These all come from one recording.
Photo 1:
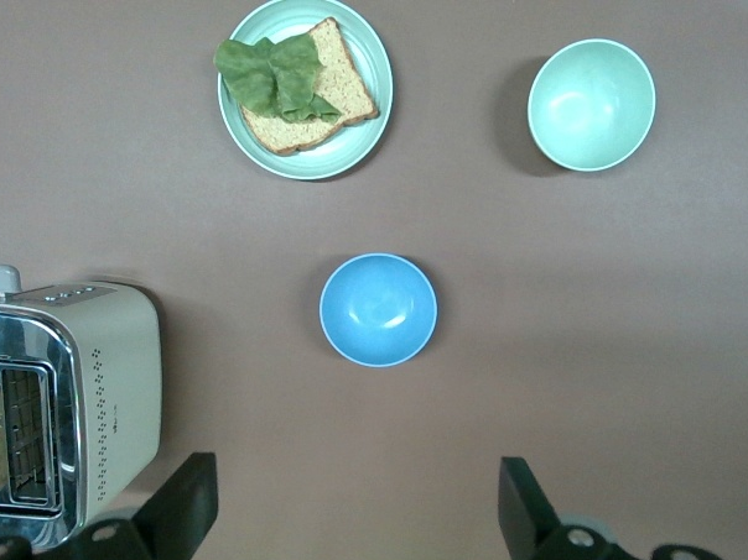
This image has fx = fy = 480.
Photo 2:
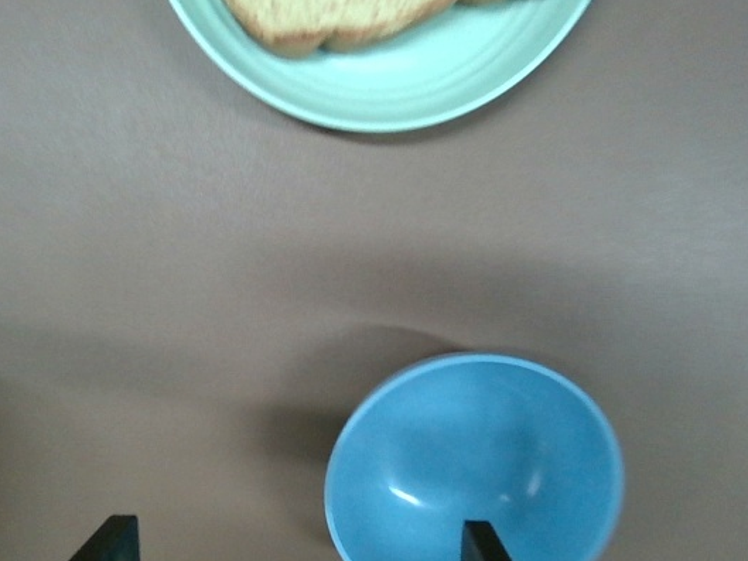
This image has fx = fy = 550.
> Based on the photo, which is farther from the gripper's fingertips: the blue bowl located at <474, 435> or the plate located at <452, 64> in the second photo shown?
The plate
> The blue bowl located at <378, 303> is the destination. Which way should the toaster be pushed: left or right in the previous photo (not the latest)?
Right
